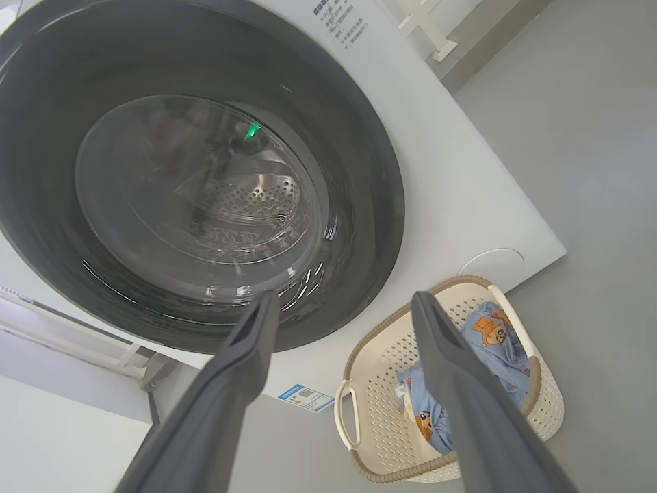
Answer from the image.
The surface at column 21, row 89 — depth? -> 307 mm
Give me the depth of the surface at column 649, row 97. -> 588 mm
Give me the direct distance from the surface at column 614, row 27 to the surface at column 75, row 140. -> 1059 mm
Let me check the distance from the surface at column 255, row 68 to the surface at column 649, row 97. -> 705 mm
